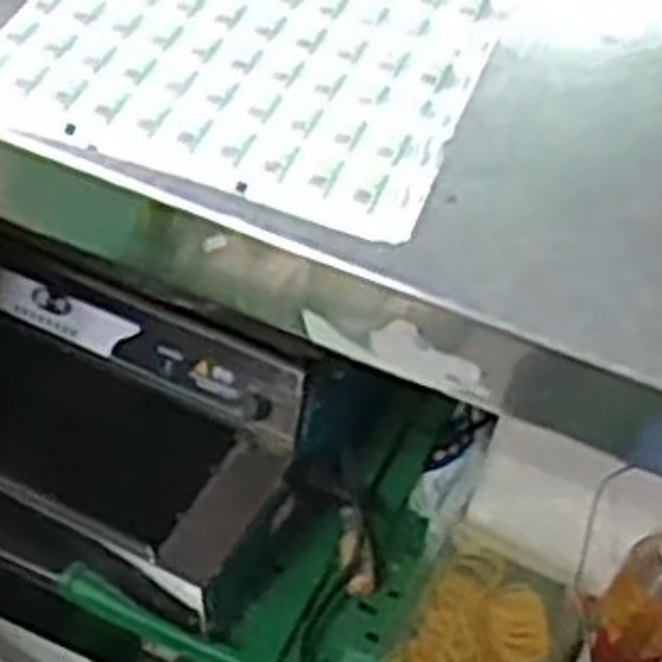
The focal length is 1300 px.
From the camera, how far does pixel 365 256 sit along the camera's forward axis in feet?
1.751

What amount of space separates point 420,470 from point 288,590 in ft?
0.576

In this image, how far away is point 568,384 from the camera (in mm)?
531

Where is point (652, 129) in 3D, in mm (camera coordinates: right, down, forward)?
(139, -86, 602)

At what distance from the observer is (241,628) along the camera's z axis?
105.9 centimetres

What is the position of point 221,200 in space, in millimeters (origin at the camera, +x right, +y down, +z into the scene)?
(-45, -53, 544)

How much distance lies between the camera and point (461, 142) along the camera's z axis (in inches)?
22.84

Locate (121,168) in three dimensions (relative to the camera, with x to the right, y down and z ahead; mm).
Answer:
(-88, -68, 552)

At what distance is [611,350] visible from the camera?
51.8 centimetres

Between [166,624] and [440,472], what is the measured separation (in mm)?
293

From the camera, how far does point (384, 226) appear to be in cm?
54.2

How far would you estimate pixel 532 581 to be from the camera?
3.561 feet

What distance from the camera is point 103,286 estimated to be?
3.583ft

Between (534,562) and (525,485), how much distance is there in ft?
0.270

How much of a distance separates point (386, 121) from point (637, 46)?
0.441ft

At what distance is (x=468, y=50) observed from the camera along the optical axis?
24.30 inches

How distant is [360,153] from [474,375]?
0.347 feet
